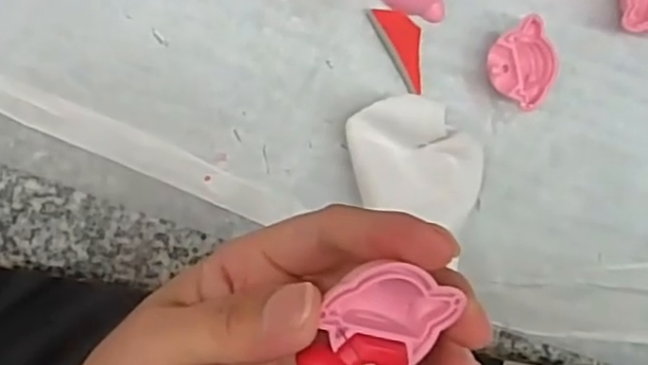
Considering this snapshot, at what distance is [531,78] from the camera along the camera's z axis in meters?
0.285

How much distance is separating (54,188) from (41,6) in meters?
0.069

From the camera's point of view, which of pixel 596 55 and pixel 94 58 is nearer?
pixel 94 58

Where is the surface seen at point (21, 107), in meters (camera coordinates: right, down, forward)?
(-0.112, -0.028, 0.248)

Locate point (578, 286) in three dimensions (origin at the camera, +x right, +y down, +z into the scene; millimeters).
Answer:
(108, 44, 300)

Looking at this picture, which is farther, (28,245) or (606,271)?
(606,271)

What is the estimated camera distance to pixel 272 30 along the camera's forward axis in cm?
26.9

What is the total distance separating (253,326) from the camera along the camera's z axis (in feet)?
0.531

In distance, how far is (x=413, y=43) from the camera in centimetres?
27.7

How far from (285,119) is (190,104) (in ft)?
0.125

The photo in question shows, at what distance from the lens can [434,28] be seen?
0.285 meters

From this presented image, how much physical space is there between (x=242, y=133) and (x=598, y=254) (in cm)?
16.1

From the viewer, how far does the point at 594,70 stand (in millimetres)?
301

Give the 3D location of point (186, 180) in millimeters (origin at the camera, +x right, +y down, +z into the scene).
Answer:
(-53, -1, 263)

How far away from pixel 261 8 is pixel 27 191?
4.49 inches

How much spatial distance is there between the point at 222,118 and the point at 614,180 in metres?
0.171

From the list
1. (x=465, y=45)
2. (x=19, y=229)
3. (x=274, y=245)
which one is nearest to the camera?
(x=274, y=245)

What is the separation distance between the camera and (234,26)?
0.266 meters

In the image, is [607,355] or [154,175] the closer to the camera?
[154,175]

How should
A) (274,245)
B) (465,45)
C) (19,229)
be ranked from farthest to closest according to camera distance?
(465,45) > (19,229) > (274,245)

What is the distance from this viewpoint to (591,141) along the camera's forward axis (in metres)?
0.301

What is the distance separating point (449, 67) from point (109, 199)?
0.148m

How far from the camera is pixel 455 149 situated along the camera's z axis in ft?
0.892
